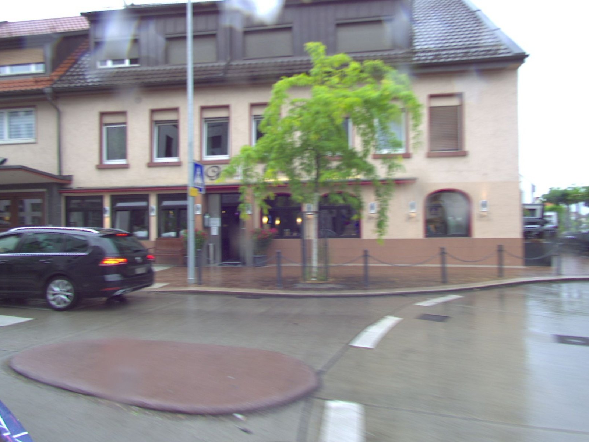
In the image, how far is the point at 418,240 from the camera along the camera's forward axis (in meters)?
12.5

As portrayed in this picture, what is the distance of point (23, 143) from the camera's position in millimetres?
13905

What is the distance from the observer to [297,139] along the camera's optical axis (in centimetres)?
857

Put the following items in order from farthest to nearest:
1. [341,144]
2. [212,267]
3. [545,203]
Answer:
[545,203], [212,267], [341,144]

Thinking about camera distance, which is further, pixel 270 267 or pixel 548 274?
pixel 270 267

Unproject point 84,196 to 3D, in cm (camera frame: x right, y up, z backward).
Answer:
(-784, 88, -1343)

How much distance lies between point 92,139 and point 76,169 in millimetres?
1273

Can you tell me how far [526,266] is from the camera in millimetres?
11494

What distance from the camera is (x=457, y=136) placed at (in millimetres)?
12611

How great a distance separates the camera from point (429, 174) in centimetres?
1250

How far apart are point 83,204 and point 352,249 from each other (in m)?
10.9

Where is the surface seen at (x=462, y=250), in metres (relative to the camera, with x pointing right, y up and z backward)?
(5.57, -0.95, -12.36)

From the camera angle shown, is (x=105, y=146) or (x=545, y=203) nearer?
(x=105, y=146)

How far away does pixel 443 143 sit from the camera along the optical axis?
12.6m

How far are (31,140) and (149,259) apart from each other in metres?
10.8

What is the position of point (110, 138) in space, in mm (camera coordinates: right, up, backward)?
(-7056, 3079, -13802)

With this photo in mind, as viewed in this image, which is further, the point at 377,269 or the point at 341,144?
the point at 377,269

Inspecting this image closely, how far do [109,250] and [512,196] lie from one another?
12043 mm

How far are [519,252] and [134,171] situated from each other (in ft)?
44.5

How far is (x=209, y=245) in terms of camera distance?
1315 cm

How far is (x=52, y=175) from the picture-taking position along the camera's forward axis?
12.7 m

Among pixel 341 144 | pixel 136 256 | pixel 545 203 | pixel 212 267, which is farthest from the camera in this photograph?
pixel 545 203

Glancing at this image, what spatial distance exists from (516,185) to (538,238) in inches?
71.5
